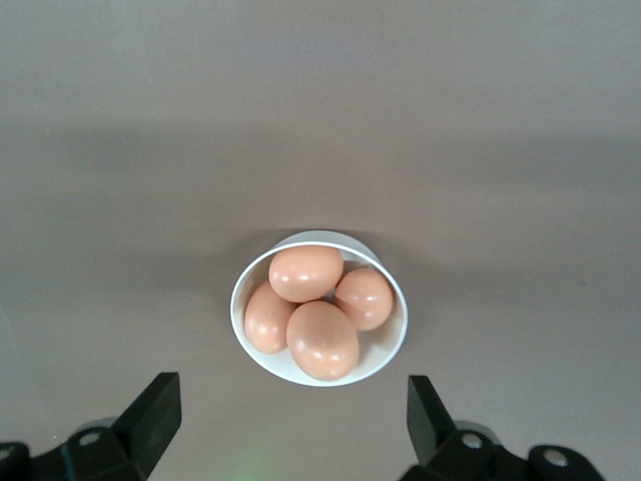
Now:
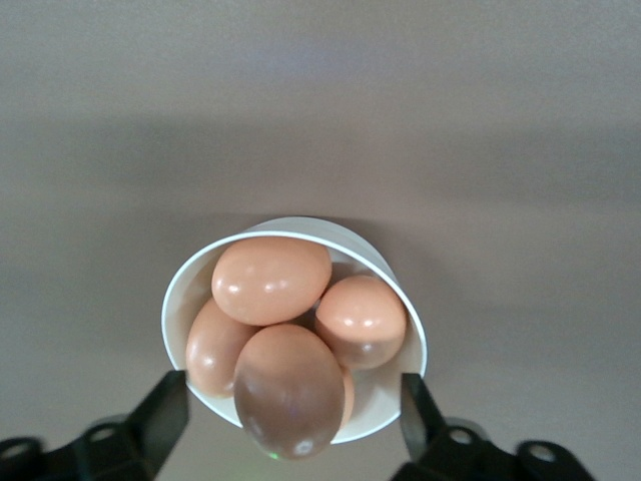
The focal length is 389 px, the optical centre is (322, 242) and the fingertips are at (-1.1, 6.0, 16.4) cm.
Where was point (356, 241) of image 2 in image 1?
[357, 245]
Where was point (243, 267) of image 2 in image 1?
[289, 265]
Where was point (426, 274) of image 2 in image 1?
[405, 265]
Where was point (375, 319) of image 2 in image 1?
[374, 296]
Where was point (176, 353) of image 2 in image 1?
[238, 325]
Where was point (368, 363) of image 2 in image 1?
[368, 325]
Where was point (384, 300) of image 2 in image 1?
[379, 283]
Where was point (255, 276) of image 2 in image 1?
[297, 270]
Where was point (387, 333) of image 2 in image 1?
[381, 304]
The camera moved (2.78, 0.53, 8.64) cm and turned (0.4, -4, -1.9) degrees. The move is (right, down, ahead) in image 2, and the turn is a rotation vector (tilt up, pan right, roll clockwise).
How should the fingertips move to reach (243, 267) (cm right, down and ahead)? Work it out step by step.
In image 1: (289, 265)
Lens distortion: small
Corrected for the turn = (289, 265) rotated by (-0.4, 4, 1.9) degrees = (315, 267)
Shift in x = 315 - 243 = 72 px
Pixels from centre = 315 - 322 = -7 px
Depth = (focal length * move right - pixels from centre * move ahead) / shift = (389 * 2.78 - (-7) * 8.64) / 72 = (1081.42 - (-60.48)) / 72 = 1141.9 / 72 = 15.9 cm
Right of the camera = (x - centre x) * depth / focal length = (243 - 322) * 15.9 / 389 = -3.2 cm
Down from the camera = (y - centre y) * depth / focal length = (267 - 242) * 15.9 / 389 = 1.0 cm
Offset = (right, down, depth) - fingertips = (-3.2, 1.0, 15.9) - (-1.1, 6.0, 16.4) = (-2.1, -5.0, -0.5) cm
Would the fingertips close on that exact spot? no
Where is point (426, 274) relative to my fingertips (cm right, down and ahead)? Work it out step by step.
In image 1: (405, 265)
Lens distortion: small
Corrected for the turn = (405, 265) rotated by (-0.4, 4, 1.9) degrees = (433, 271)
Shift in x = 433 - 426 = 7 px, too small to triangulate
Depth by eye ~ 19.4 cm
Right of the camera = (x - centre x) * depth / focal length = (426 - 322) * 19.4 / 389 = 5.2 cm
Down from the camera = (y - centre y) * depth / focal length = (274 - 242) * 19.4 / 389 = 1.6 cm
Offset = (right, down, depth) - fingertips = (5.2, 1.6, 19.4) - (-1.1, 6.0, 16.4) = (6.3, -4.4, 3.0) cm
Would the fingertips close on that exact spot? no
